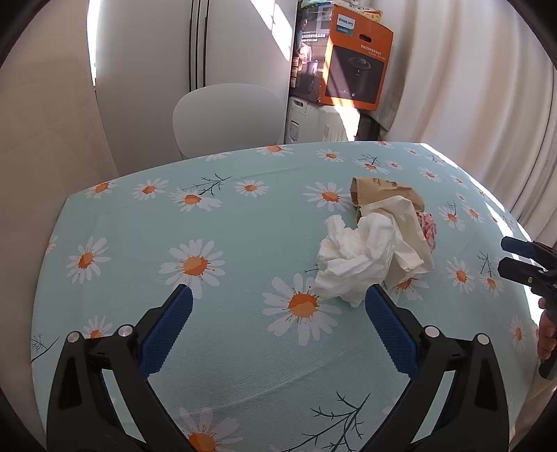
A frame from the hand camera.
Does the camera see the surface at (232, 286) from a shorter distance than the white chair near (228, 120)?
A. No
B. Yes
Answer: B
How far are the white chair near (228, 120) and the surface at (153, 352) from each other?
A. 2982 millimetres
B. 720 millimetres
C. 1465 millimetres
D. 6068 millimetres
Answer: B
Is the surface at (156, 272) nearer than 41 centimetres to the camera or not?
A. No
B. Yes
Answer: B
